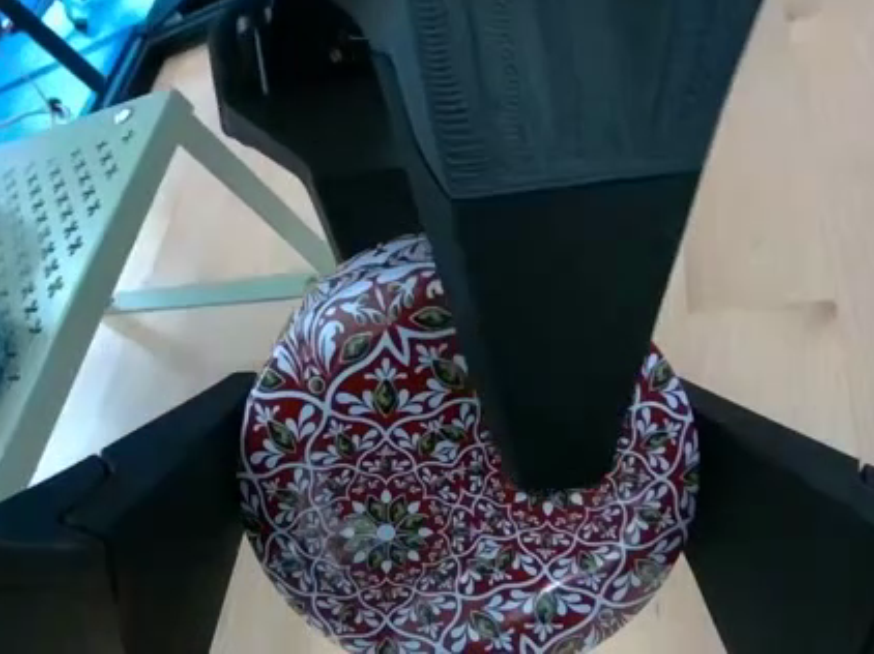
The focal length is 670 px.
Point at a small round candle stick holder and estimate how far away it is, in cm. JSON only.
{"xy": [406, 489], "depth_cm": 8.8}
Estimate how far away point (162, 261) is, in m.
0.45
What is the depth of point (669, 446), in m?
0.09
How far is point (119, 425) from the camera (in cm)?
38.4
